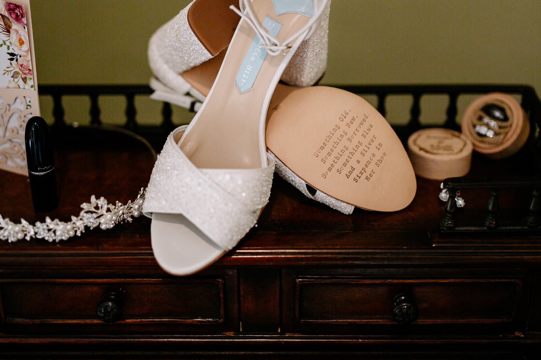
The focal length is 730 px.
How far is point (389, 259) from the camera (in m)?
0.488
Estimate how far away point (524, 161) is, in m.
0.590
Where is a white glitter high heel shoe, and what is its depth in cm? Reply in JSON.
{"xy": [235, 107], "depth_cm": 53.9}
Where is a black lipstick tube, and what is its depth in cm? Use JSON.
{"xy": [41, 165], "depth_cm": 50.0}
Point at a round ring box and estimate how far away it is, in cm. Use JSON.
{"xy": [496, 125], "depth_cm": 58.6}
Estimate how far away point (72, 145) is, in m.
0.610
